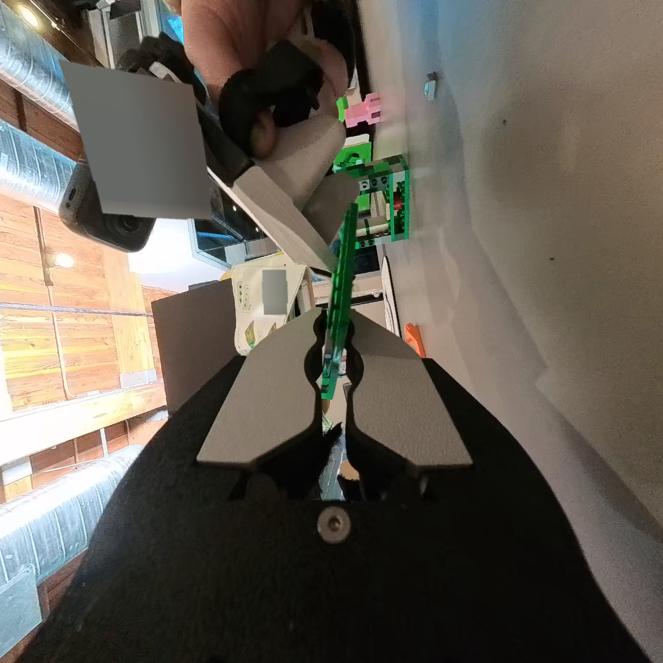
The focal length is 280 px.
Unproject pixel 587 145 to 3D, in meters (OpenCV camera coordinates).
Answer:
(0.055, -0.040, 0.060)

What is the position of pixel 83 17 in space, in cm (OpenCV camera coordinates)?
(-262.8, -332.2, 294.3)

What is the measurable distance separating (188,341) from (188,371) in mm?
74

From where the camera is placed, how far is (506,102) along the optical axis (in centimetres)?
8.5

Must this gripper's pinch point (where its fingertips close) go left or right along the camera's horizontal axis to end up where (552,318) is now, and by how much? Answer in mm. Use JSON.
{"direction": "right", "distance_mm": 63}

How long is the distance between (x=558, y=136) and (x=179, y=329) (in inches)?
29.52

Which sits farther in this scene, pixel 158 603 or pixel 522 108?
pixel 522 108

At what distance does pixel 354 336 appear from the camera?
106mm

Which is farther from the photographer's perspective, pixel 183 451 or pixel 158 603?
pixel 183 451

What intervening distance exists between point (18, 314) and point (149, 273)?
3.925ft

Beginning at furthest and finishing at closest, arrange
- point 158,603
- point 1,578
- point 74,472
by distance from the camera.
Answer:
point 74,472, point 1,578, point 158,603

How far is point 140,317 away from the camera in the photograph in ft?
9.857

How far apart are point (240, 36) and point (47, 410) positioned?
251.7 cm

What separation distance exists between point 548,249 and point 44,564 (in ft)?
7.739

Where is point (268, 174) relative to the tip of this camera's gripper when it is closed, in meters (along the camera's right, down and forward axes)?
(-0.029, -0.062, -0.017)

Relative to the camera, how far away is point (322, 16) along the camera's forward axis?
0.492ft

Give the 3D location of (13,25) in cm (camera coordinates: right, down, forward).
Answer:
(-206.8, -198.7, 180.7)

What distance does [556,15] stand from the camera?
0.206 ft

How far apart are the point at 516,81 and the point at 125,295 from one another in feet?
12.127

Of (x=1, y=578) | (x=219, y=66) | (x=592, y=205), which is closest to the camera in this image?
(x=592, y=205)

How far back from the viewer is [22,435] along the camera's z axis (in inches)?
64.32

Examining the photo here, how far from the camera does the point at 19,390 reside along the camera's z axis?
2.109 m

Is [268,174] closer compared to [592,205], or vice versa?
[592,205]

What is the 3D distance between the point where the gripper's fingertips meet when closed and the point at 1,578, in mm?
2167

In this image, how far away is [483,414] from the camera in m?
0.075

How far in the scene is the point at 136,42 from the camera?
2.906 meters

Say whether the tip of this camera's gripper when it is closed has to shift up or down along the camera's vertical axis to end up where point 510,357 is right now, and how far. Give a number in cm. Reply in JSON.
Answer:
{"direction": "down", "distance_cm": 1.9}
